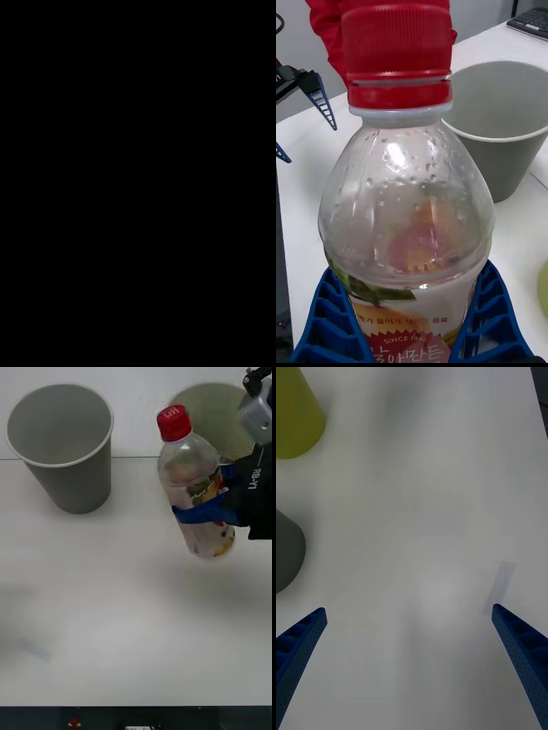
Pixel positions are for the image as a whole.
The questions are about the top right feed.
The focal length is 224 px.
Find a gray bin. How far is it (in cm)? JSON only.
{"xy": [503, 125], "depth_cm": 49.3}
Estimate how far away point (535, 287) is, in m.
0.389
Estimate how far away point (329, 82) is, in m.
1.003
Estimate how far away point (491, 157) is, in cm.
34.1
